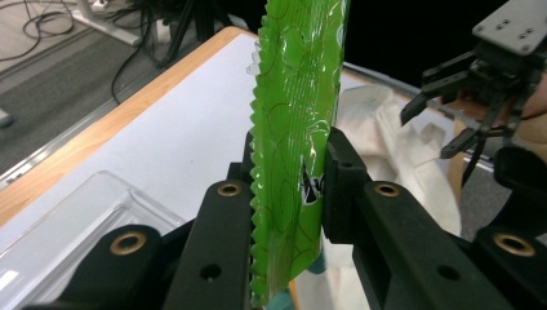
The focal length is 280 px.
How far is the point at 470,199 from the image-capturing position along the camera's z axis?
126.3 centimetres

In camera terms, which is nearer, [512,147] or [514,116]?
[514,116]

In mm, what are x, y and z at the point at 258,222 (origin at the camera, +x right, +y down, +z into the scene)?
(-4, 17, 72)

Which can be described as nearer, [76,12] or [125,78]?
[125,78]

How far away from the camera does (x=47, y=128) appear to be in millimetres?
1216

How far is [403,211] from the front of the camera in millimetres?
69

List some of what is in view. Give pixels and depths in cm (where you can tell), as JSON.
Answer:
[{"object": "clear plastic tray", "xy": [71, 226]}, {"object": "packet", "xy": [297, 122], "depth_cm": 8.7}]

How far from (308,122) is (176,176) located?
0.356m

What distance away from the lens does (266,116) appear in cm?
7.7

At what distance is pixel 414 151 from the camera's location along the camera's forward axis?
0.377m

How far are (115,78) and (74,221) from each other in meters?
1.338

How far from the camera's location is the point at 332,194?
0.085m

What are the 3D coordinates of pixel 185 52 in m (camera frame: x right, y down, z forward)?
(-0.504, -0.586, 1.589)

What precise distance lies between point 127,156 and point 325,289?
33.1 centimetres

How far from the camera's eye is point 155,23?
1680 millimetres

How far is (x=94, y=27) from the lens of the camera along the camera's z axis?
5.453 feet

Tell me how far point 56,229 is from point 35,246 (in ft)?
0.082

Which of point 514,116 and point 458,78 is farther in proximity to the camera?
point 458,78
